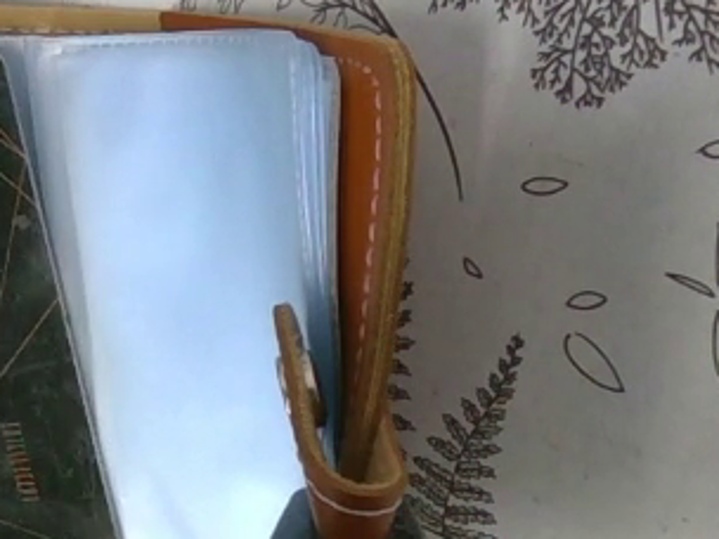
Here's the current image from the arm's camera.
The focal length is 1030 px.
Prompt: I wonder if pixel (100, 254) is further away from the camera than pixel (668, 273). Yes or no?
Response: Yes.

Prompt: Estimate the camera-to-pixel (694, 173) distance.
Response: 0.123 meters.

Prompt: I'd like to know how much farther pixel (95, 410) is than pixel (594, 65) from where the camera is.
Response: It's 0.037 meters farther away.

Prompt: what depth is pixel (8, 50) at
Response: Close to 0.151 meters.

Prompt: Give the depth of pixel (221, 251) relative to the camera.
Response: 0.143 meters or so.

